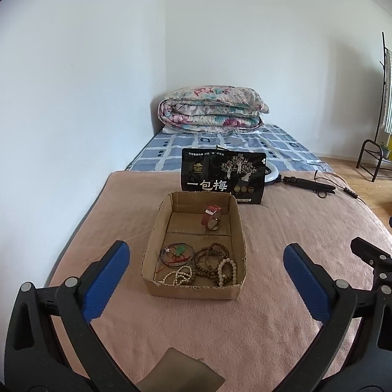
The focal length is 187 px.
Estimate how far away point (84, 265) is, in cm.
32.4
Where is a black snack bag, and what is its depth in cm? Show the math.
Pixel: (224, 180)
Opposite edges: (181, 172), (264, 179)
Size in the image = √((264 − 181)² + (179 − 172)²) = 83 px
True size ≈ 23.1 cm
Distance = focal length × true size / size in the image = 187 × 23.1 / 83 = 52.0 cm
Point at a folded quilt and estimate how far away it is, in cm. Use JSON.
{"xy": [213, 110], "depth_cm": 114.1}
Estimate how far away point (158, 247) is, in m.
0.368
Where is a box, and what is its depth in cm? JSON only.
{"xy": [194, 288], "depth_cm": 24.9}
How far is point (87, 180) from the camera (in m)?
0.492
